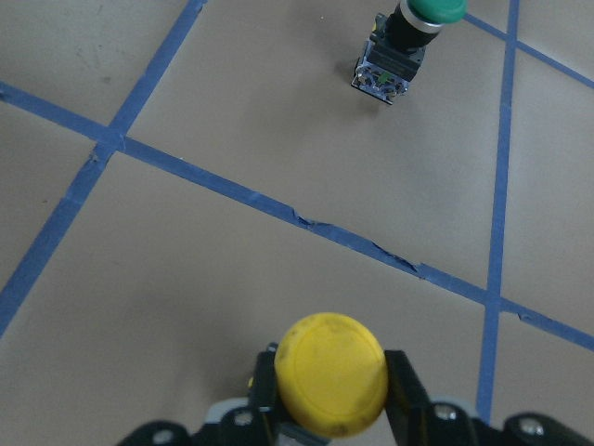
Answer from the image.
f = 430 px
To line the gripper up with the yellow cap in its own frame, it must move 1 cm up.
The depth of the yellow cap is 14 cm.
